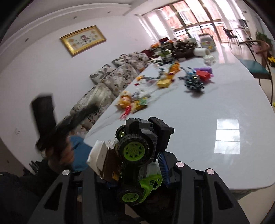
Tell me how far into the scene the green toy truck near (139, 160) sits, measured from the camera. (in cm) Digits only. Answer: 8.8
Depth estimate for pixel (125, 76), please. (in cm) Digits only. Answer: 198.1
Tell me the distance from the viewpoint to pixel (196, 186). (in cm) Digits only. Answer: 6.2
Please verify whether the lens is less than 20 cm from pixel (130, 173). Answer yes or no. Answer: yes
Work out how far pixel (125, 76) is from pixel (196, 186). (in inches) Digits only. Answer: 84.7
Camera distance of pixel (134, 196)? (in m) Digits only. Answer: 0.091
